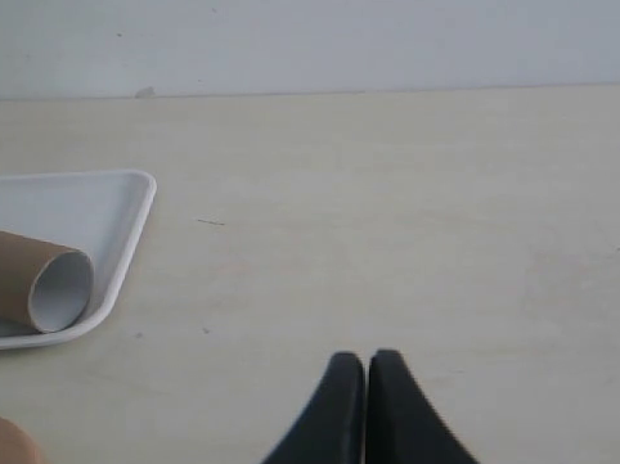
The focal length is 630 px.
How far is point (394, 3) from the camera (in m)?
0.61
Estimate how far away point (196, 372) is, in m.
0.35
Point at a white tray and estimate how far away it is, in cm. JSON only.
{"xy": [94, 212], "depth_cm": 48.6}
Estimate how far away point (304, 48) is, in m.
0.64
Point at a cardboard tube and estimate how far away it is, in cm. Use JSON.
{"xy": [19, 279], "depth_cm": 35.8}
